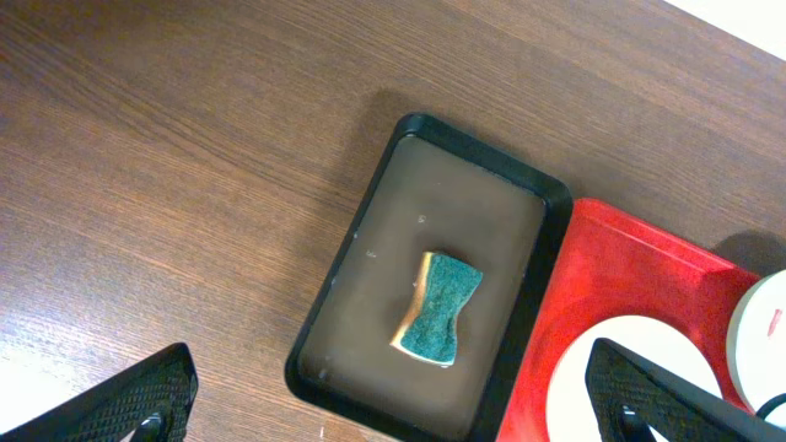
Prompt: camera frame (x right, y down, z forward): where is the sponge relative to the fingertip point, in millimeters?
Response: (51, 18, 269)

